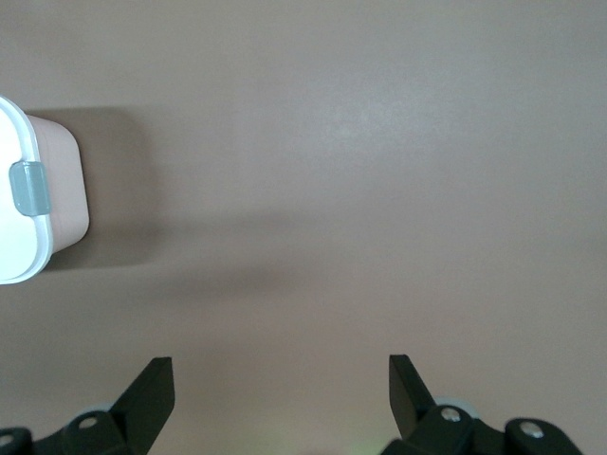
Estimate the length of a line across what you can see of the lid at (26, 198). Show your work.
Physical size ~ 20.3 cm
Edge pixels: (26, 117), (26, 279)
Size in pixels = 279 - 117 = 162 px
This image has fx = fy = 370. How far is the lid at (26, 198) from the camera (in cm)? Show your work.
Depth = focal length * physical size / size in pixels = 370 * 20.3 / 162 = 46.4 cm
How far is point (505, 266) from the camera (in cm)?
60.7
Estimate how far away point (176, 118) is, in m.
0.568
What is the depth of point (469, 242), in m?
0.600
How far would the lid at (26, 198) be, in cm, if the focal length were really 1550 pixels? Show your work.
Depth = focal length * physical size / size in pixels = 1550 * 20.3 / 162 = 194.2 cm
